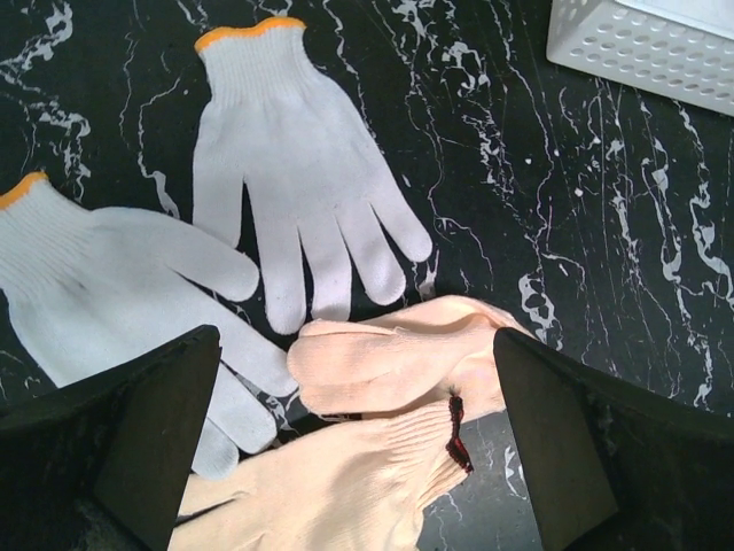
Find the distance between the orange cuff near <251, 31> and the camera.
31.1 cm
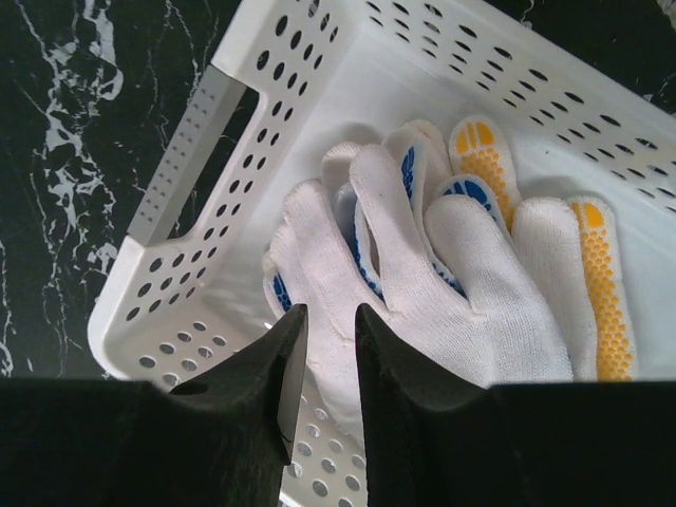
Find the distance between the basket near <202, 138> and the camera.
16.4 cm
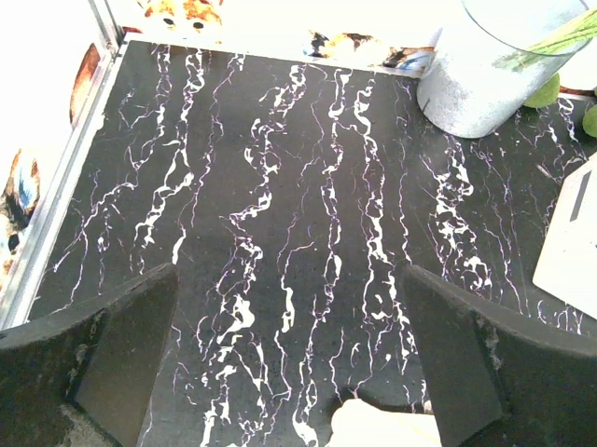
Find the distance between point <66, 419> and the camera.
7.8 cm
